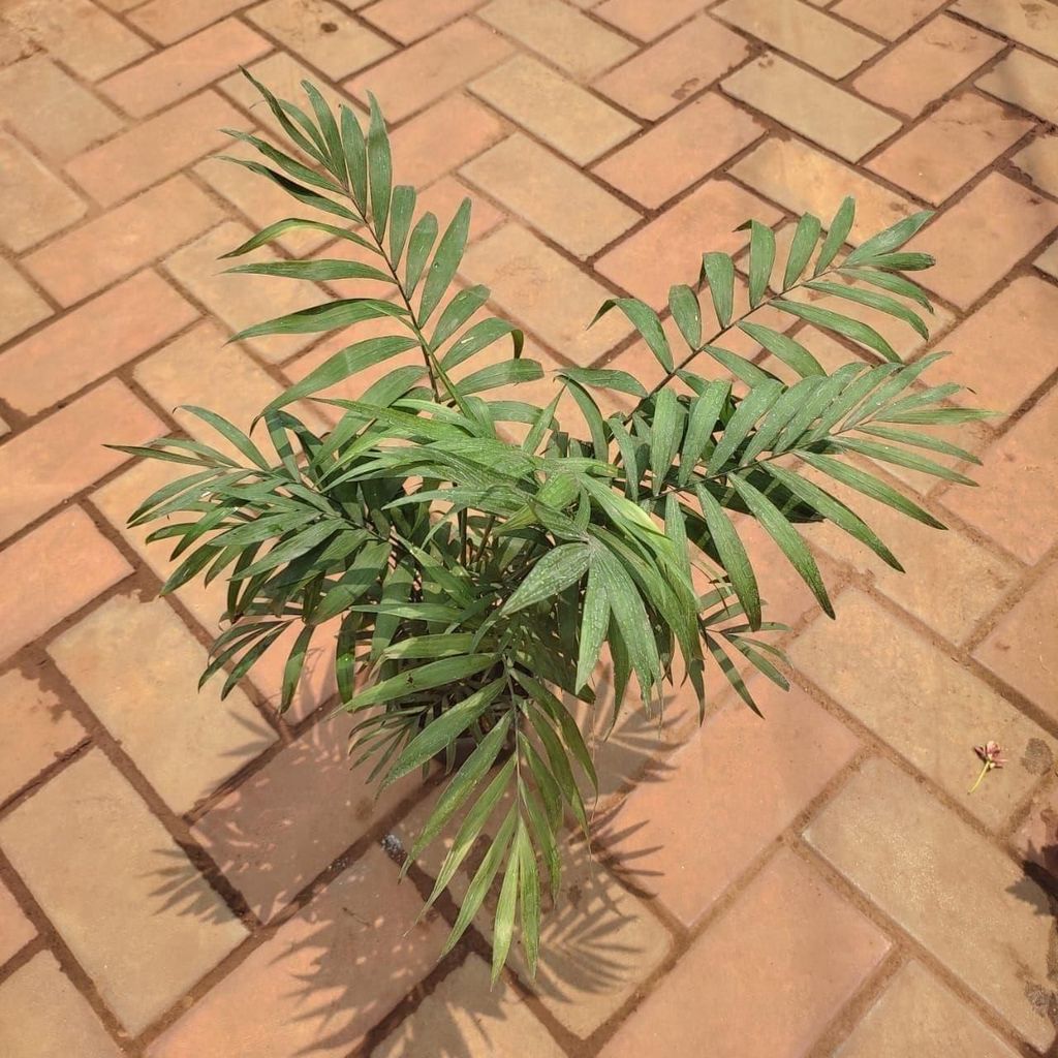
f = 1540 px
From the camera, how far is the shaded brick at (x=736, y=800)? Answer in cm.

Somewhere near 117.3 cm.

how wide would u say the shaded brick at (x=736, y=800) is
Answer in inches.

3.9 in, roughly.

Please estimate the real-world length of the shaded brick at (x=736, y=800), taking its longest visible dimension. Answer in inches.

I'd say 7.7 in.

